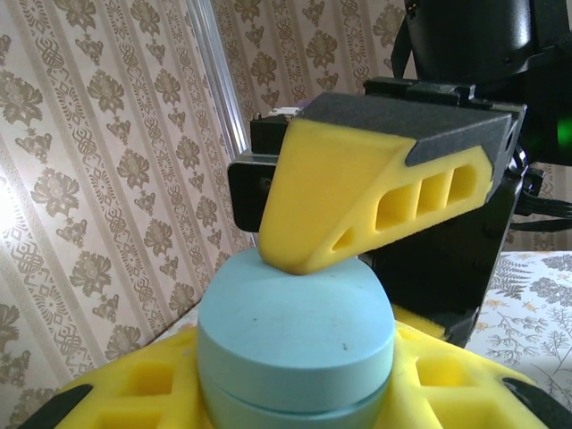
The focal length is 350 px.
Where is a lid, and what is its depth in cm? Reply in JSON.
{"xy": [289, 343], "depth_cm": 5.8}
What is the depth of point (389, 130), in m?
0.078
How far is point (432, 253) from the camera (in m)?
0.143
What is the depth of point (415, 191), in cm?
8.0
